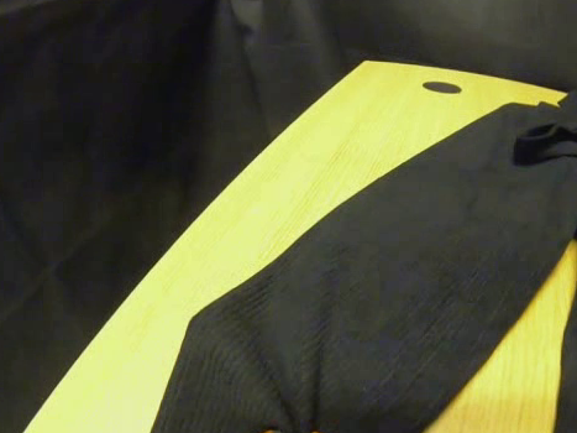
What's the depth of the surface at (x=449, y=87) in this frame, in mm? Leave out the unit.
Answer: 465
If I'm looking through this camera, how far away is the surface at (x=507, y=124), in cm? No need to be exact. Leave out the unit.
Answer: 32
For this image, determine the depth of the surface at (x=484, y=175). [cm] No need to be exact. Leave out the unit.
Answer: 26
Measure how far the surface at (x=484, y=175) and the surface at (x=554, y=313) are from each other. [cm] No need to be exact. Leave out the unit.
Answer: 13
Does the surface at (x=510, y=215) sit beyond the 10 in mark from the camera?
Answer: No
